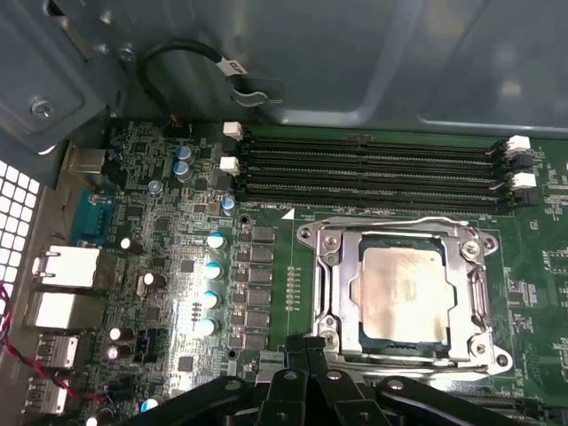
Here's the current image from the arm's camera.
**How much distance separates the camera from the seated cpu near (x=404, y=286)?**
16.6 centimetres

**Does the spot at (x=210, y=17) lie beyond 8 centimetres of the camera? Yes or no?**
yes

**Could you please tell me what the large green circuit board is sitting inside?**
The green circuit board is inside a grey metal computer case.

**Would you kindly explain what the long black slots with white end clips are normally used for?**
They are normally used to hold memory modules (RAM).

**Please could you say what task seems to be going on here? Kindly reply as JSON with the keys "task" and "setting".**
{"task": "computer hardware assembly or servicing", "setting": "inside an open computer case"}

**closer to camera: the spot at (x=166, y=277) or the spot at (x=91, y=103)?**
the spot at (x=91, y=103)

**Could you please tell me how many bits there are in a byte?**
Eight bits

